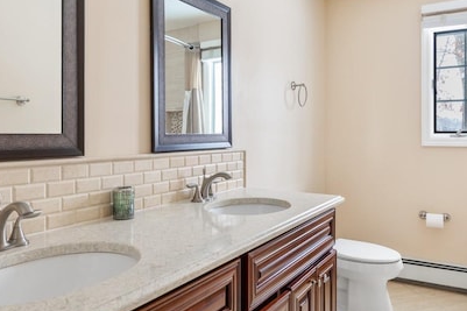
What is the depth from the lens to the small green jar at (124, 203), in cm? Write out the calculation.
Edge pixels: (123, 186), (123, 220)
Physical size parallel to the image plane ≈ 12.4 cm
Size in pixels = 220 − 186 = 34 px
Focal length ≈ 370 px
Depth = focal length × physical size / size in pixels = 370 × 12.4 / 34 = 134.9 cm
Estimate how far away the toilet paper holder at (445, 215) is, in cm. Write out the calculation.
Edge pixels: (418, 214), (450, 218)
Physical size parallel to the image plane ≈ 25.5 cm
Size in pixels = √((450 − 418)² + (218 − 214)²) = 32 px
Depth = focal length × physical size / size in pixels = 370 × 25.5 / 32 = 294.8 cm
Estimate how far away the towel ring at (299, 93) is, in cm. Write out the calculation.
Edge pixels: (293, 80), (304, 106)
Physical size parallel to the image plane ≈ 21.8 cm
Size in pixels = √((304 − 293)² + (106 − 80)²) = 28 px
Depth = focal length × physical size / size in pixels = 370 × 21.8 / 28 = 288.1 cm
